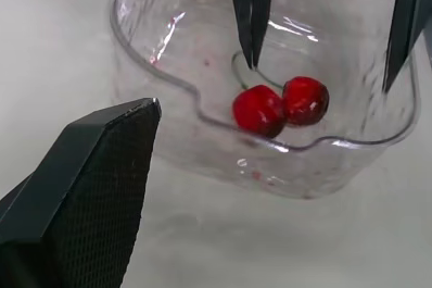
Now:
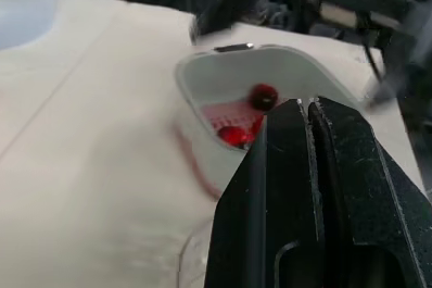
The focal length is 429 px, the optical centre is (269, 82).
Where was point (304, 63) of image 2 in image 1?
out of view
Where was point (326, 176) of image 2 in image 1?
on the gripper
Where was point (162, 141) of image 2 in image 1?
out of view
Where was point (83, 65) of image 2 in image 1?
out of view
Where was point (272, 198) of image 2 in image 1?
on the gripper
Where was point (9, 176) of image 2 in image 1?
out of view
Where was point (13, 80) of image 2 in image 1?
out of view
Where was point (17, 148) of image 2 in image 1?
out of view
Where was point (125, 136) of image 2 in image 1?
out of view
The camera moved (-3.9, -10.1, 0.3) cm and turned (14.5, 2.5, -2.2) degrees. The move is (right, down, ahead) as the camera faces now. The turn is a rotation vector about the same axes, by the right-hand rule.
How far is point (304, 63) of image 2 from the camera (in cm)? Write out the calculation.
Same point in image 1: out of view, so can't triangulate
Depth ≈ 45.1 cm
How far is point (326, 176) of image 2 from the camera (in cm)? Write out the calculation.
Same point in image 1: it moves with the camera, so can't triangulate
Depth ≈ 6.8 cm
